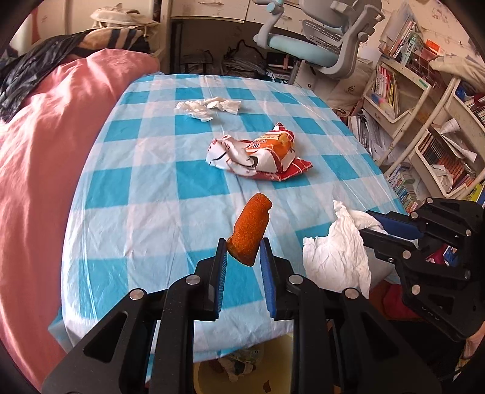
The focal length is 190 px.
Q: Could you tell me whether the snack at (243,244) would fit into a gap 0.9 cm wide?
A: No
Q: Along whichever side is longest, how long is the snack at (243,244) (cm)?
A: 5.0 cm
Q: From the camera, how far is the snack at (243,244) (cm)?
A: 11.8 cm
